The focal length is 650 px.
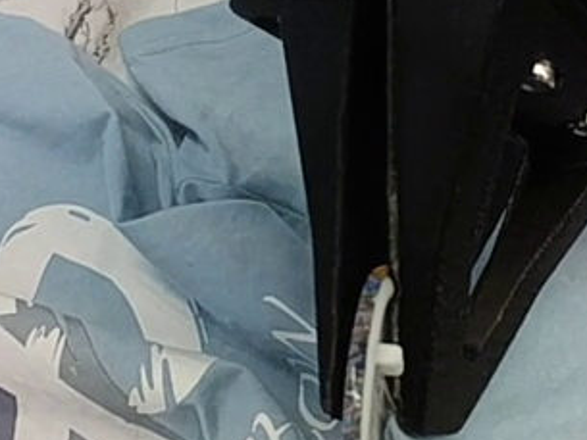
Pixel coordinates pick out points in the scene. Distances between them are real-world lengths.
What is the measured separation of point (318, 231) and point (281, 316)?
0.088 m

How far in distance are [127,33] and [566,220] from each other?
206 mm

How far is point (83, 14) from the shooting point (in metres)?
0.276

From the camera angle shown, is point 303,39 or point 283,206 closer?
point 303,39

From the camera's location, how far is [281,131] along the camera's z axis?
234 mm

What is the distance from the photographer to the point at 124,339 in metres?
0.194

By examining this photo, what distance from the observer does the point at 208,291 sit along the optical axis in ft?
0.665

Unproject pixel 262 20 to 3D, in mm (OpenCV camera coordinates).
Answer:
(-7, -42, 133)

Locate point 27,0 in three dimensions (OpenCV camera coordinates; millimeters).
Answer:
(-129, -102, 282)

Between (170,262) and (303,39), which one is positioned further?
(170,262)

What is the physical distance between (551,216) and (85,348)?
0.432ft

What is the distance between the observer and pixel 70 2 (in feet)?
0.920

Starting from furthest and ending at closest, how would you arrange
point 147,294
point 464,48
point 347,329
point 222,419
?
1. point 147,294
2. point 222,419
3. point 347,329
4. point 464,48

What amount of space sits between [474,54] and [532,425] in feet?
0.361

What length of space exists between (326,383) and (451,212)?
43 millimetres

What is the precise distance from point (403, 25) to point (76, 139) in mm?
171

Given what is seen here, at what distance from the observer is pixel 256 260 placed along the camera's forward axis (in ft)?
0.681

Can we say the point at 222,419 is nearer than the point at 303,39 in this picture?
No

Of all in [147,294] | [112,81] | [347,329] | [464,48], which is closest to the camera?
[464,48]

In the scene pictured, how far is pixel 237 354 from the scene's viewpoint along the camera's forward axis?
19.1cm

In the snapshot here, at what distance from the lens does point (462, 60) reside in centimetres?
8.7

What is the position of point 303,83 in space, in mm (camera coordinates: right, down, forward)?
(2, -25, 115)

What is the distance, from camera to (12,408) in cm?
18.2
